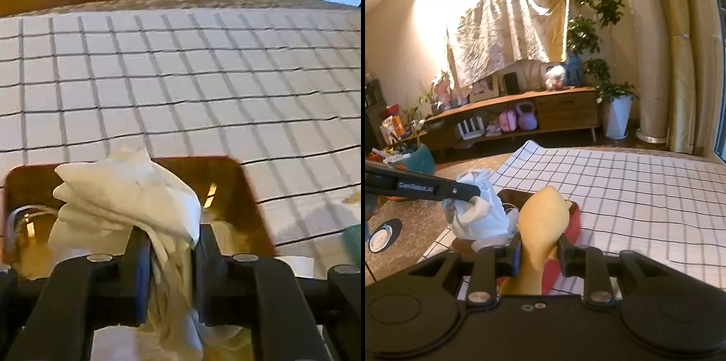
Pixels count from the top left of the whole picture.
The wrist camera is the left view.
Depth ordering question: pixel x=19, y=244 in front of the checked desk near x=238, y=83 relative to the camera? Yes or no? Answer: Yes.
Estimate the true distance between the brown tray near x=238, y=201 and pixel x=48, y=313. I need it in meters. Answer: Approx. 0.299 meters.
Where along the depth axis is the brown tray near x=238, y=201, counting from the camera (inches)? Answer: Approx. 14.5 inches.
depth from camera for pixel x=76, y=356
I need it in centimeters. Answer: Approx. 6.5 centimeters.
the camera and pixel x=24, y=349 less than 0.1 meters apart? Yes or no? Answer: Yes.
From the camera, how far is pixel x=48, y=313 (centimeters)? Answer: Approx. 7.8 centimeters.
